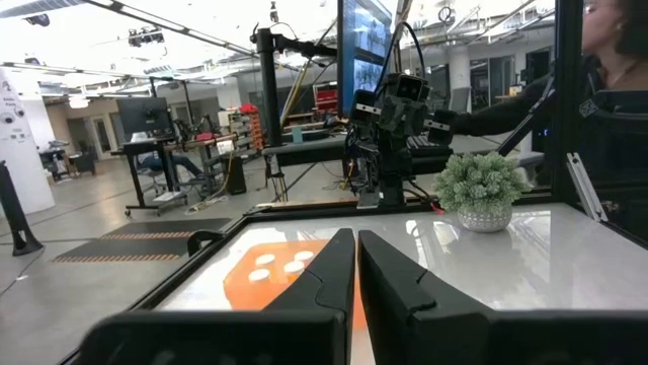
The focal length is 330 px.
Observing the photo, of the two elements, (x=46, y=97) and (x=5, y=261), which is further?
(x=46, y=97)

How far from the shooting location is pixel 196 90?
183.88 inches

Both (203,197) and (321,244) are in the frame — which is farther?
(203,197)

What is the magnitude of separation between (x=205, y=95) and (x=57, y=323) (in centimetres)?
354.8

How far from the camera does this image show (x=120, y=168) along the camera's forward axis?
5277 mm

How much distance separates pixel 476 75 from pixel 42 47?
5.616 metres

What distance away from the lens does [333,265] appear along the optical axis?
78 millimetres

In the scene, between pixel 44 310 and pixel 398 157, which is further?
pixel 44 310

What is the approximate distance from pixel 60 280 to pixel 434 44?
4.500m

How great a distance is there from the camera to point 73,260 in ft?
8.747

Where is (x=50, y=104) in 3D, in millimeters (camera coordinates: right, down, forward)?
(-3937, -1147, 4612)

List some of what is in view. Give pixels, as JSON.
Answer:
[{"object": "pot", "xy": [481, 190]}, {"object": "orange bin", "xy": [278, 276]}]

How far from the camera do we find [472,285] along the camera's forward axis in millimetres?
375

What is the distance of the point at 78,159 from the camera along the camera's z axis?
15.792 feet

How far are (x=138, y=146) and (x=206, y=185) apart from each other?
813mm

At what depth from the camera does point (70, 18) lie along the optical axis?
4.155 metres

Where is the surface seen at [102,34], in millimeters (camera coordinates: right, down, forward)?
(-2982, -2002, 4313)

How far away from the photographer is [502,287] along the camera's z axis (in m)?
0.364
